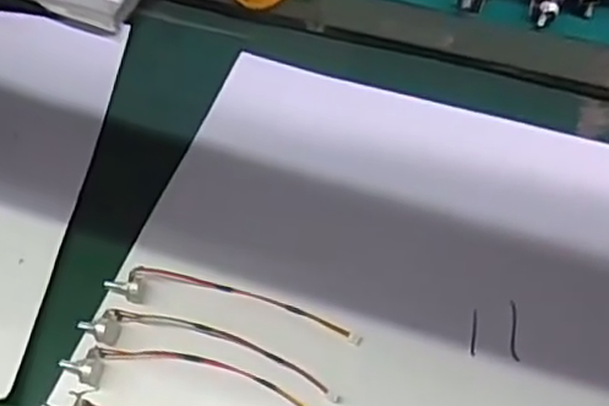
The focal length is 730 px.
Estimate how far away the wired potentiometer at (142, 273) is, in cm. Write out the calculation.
Edge pixels: (103, 284), (348, 330)
Actual size: about 16.7 cm
Apparent size = sqrt((348 - 103)^2 + (330 - 284)^2) = 249 px
Depth = focal length * actual size / apparent size = 730 * 16.7 / 249 = 49.0 cm
